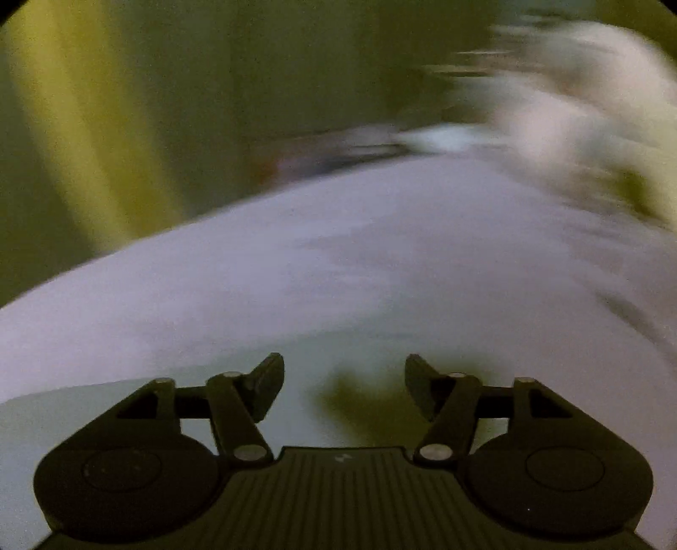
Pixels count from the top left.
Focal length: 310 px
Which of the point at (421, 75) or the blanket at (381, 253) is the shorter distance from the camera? the blanket at (381, 253)
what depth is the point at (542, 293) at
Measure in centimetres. 29.7 centimetres
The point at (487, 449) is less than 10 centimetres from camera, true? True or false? true
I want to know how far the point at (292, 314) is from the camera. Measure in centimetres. 28.9 centimetres
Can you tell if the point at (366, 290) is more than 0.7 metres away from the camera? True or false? false
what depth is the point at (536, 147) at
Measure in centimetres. 41.2 centimetres
